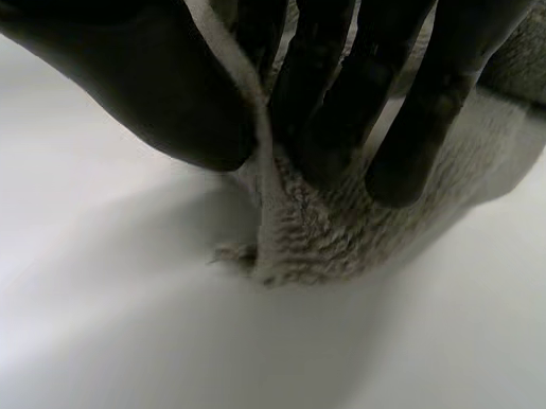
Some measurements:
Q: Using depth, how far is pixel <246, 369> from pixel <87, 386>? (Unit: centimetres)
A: Approximately 6.4 cm.
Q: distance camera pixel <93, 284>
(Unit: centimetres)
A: Approximately 19.0 cm.
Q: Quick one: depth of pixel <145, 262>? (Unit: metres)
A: Approximately 0.198 m.
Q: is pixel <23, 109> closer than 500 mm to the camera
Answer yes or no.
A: Yes.
